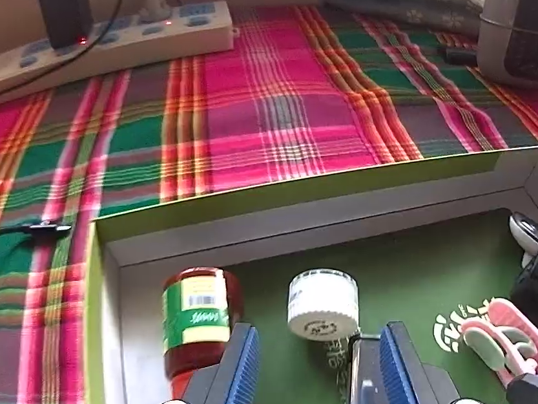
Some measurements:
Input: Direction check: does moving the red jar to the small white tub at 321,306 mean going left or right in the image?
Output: right
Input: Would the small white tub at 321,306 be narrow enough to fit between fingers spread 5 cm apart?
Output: yes
